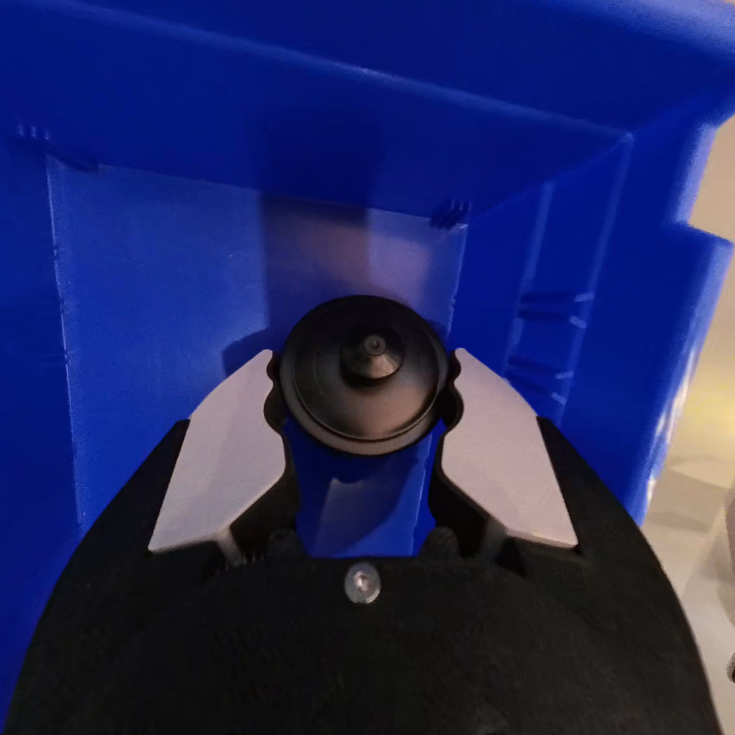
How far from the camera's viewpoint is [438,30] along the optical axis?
61 millimetres

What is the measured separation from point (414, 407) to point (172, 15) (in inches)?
4.41

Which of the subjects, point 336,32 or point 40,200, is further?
point 40,200

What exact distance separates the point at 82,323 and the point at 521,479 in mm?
187

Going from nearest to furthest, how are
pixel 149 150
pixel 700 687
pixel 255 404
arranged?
pixel 700 687 < pixel 255 404 < pixel 149 150

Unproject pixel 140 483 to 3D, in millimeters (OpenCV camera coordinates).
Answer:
(-52, 27, 71)

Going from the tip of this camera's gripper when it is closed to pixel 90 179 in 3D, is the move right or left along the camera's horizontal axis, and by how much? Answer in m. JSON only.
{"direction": "left", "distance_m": 0.115}

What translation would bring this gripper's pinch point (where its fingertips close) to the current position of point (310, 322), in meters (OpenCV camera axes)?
(-0.020, -0.011, -0.029)

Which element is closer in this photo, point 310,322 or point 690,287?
point 690,287

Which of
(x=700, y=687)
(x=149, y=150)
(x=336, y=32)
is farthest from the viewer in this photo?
(x=149, y=150)

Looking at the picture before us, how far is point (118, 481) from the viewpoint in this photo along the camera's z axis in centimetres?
16.1

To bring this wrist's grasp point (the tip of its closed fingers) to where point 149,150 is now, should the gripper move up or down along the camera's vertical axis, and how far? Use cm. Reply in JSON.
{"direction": "up", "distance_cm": 7.5}

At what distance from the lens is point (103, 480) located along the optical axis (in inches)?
6.30

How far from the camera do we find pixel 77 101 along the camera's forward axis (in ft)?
0.30

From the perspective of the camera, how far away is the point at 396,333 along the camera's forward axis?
10.5 cm

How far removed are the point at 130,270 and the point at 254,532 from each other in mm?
136

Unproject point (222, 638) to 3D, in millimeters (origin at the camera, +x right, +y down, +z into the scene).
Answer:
(-21, 39, 44)

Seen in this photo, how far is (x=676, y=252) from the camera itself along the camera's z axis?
0.07 metres

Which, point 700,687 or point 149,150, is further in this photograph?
point 149,150

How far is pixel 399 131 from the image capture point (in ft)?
0.30

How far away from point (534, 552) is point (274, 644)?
4.7 cm

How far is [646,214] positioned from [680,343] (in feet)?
0.10

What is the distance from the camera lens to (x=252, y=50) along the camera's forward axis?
0.225 feet

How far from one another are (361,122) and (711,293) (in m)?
0.09

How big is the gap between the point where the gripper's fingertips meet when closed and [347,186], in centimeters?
7.1

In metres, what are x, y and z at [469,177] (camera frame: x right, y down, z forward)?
(0.036, -0.068, 0.110)

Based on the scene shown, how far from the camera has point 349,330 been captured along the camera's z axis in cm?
11.2
